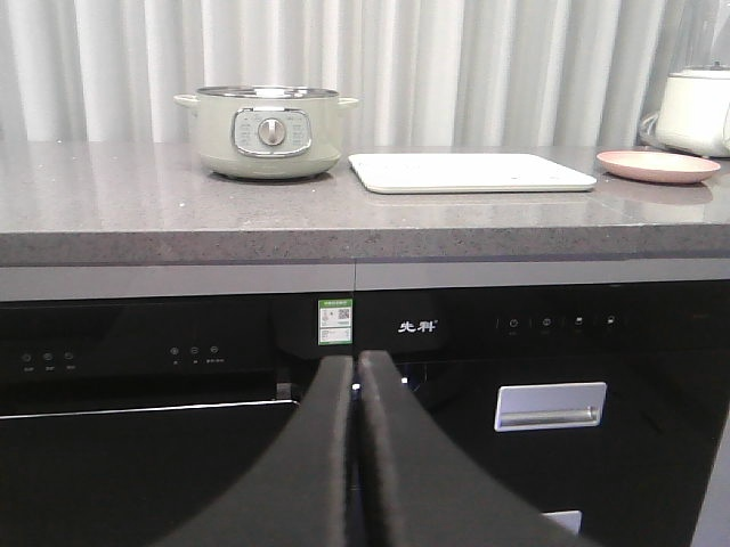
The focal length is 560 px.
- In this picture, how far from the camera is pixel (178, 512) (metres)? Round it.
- 0.79 metres
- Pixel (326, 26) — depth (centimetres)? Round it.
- 121 centimetres
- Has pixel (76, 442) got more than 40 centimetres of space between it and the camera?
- Yes
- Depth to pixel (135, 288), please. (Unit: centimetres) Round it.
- 69 centimetres
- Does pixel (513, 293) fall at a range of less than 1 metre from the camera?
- Yes
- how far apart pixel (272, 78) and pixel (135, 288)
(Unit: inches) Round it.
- 27 inches
